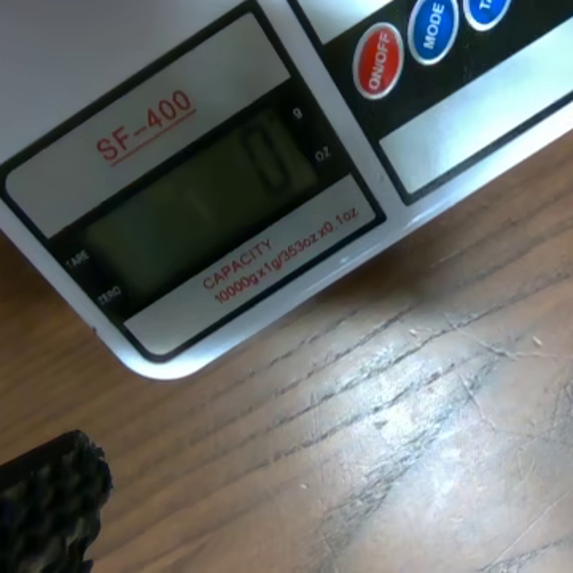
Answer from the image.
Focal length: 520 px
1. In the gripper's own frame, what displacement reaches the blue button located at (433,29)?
right by 19 millimeters, then up by 73 millimeters, then forward by 57 millimeters
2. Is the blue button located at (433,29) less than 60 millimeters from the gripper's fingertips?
no
